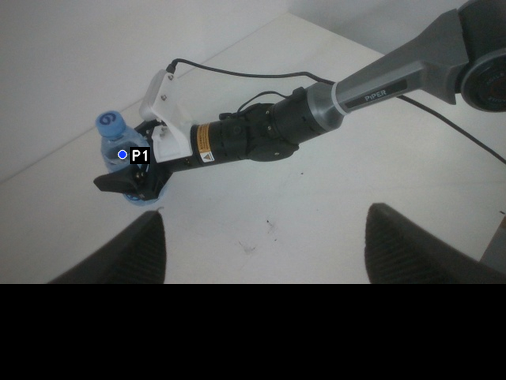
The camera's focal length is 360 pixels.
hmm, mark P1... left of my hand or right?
Left, judging by the image.
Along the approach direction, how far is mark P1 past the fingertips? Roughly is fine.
Looks like 31 cm.
